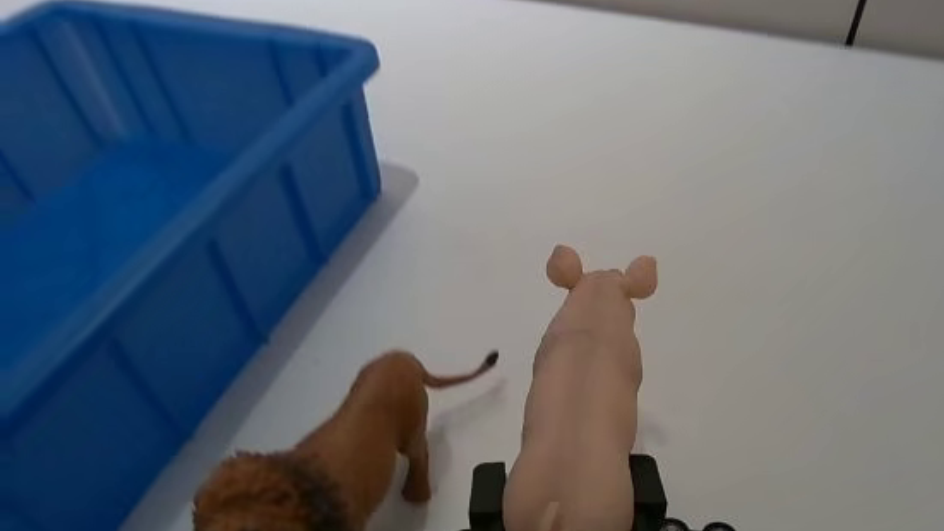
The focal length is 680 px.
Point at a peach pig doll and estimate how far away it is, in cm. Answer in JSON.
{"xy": [579, 406], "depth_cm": 16.2}
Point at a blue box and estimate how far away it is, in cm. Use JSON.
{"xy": [259, 226], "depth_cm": 24.5}
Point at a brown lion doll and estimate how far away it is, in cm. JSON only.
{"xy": [328, 480], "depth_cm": 16.3}
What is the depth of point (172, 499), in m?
0.22
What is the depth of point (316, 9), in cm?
48.0
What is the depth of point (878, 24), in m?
0.44
